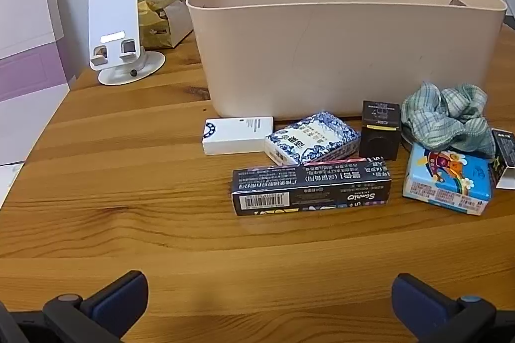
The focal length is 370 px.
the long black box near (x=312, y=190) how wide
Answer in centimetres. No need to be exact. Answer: 3 centimetres.
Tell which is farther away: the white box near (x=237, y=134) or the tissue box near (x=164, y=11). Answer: The tissue box.
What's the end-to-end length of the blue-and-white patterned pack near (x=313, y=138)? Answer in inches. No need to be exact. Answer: 3 inches.
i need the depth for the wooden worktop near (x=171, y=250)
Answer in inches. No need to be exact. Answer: 10 inches.
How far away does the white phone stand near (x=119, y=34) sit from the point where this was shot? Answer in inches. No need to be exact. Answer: 16 inches.
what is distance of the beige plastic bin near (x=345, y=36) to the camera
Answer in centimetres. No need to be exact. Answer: 27 centimetres.
